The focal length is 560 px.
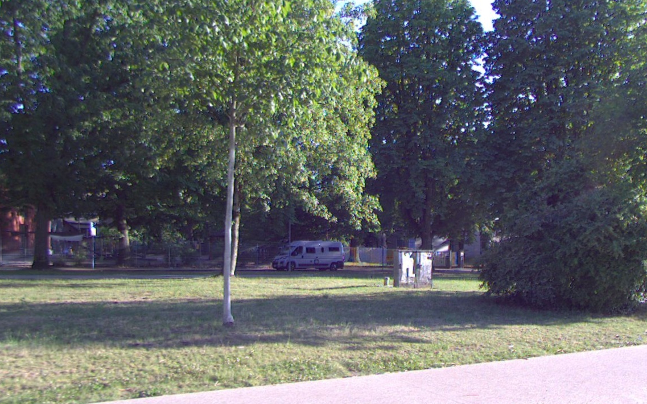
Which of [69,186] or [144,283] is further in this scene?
[69,186]

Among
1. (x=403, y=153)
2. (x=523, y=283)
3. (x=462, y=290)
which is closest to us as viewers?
(x=523, y=283)

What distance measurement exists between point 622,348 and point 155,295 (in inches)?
399

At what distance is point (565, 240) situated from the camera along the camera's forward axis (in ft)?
39.7

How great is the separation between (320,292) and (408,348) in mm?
7543

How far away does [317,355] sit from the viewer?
6.80 metres

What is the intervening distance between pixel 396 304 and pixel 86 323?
6293 millimetres

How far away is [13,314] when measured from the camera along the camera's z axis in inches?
368

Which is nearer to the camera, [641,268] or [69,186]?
[641,268]

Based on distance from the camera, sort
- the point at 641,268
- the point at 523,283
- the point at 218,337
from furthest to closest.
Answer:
the point at 523,283 > the point at 641,268 > the point at 218,337

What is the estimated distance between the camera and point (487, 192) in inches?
1344

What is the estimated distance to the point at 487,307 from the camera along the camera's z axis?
12040mm

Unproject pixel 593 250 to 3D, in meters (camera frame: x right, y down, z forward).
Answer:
(5.74, 0.99, 11.70)

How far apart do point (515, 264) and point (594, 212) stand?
2122mm

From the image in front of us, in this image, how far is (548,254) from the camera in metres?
12.8

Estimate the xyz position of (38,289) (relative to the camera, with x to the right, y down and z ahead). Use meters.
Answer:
(-7.16, 2.13, 14.16)

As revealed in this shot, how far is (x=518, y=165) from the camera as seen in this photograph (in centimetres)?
3401

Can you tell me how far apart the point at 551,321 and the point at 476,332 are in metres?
2.27

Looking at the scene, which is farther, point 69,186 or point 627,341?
point 69,186

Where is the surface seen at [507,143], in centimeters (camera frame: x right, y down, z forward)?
(1120, -336, 3416)

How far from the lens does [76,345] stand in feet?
21.4

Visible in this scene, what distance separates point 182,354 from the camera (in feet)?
21.1

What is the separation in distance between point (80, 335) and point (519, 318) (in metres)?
7.36
